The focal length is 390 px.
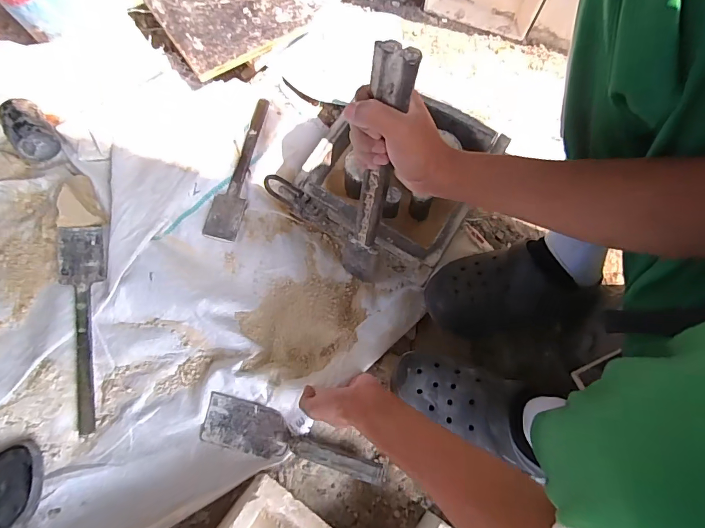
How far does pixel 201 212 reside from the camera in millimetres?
675

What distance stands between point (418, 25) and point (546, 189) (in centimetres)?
58.5

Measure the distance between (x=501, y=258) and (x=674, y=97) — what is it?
30.9 cm

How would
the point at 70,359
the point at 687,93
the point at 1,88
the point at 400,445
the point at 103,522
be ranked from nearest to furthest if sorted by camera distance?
the point at 687,93, the point at 400,445, the point at 103,522, the point at 70,359, the point at 1,88

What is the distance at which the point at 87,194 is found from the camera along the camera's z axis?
65.7 centimetres

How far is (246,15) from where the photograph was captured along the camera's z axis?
70.0 cm

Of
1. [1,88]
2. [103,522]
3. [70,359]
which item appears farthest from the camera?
[1,88]

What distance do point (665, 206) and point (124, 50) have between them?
865 mm

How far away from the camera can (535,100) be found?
2.394 ft

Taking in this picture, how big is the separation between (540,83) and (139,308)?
31.98 inches

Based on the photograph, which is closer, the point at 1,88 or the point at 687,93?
the point at 687,93

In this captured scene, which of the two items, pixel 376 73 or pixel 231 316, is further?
pixel 231 316

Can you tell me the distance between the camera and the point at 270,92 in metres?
0.722

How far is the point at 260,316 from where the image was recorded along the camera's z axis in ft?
2.026

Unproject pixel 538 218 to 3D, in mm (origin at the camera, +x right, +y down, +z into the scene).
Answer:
(169, -42, 355)

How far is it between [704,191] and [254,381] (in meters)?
0.542

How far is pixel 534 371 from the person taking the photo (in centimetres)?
61.9

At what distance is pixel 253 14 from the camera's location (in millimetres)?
703

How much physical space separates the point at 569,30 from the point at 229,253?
0.730 metres

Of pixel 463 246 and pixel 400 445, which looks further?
pixel 463 246

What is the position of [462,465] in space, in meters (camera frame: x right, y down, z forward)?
(0.104, 0.190, 0.369)

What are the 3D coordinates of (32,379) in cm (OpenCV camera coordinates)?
(-48.3, 17.5, 59.0)

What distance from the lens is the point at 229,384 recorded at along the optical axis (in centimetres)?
58.4
